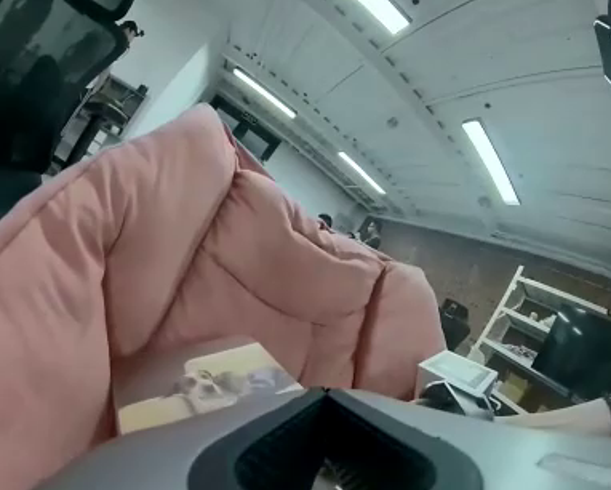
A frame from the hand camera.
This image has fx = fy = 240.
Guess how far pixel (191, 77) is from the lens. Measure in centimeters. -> Roughly 326.4 centimeters.
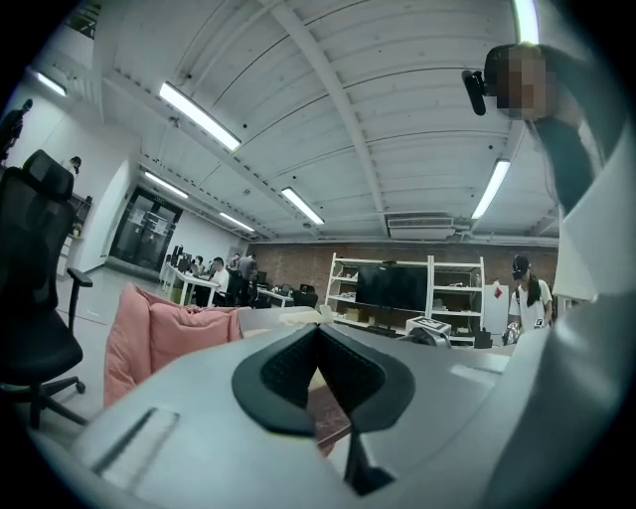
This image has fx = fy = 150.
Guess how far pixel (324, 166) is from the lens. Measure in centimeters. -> Roughly 236.2 centimeters.
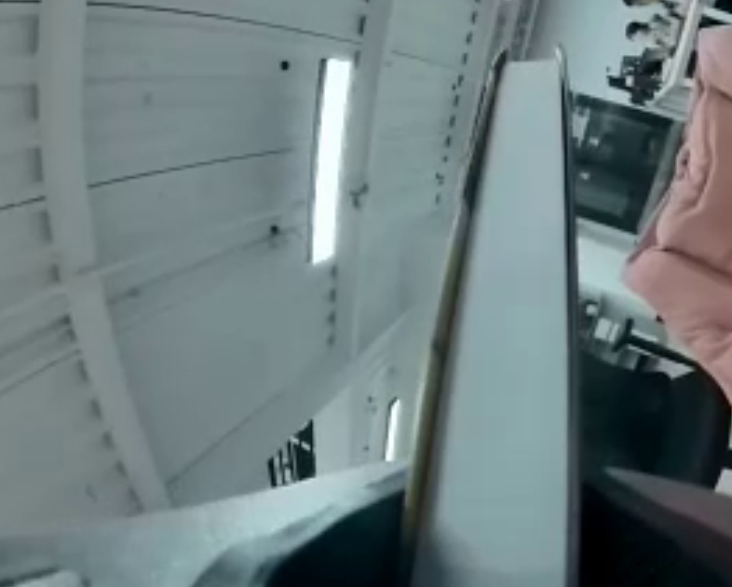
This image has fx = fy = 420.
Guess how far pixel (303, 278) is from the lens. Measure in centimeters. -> Roughly 357.2 centimeters.
